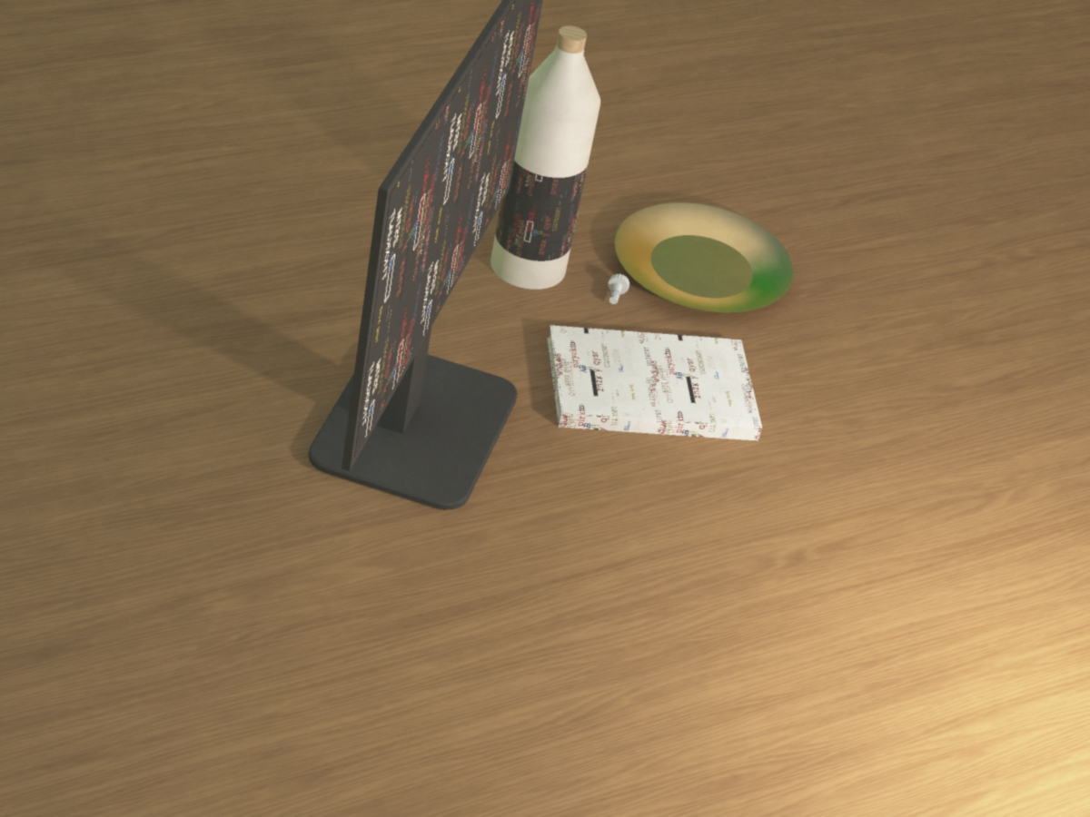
Query: is the bolt at pixel (618, 287) closer than 4.5 ft to the camera
A. No
B. Yes
Result: A
Query: what is distance of the monitor at pixel (419, 275) to the camera
A. 20.1 ft
B. 6.4 ft
C. 11.4 ft
Result: B
Query: distance from camera to the book at pixel (652, 383)?
A. 4.0 ft
B. 7.5 ft
Result: B
Query: How far from the monitor at pixel (419, 275) is the bolt at pixel (618, 287)?
A. 1.7 ft
B. 2.5 ft
Result: A
Query: For this image, determine the depth of point (817, 344).
A. 3.8 ft
B. 8.0 ft
Result: B
Query: In this picture, how far from the camera is the plate at pixel (704, 257)?
A. 5.2 ft
B. 8.3 ft
Result: B
Query: Tell me the distance between the camera and point (764, 623).
A. 2.2 ft
B. 3.8 ft
C. 1.2 ft
D. 6.8 ft
Result: D
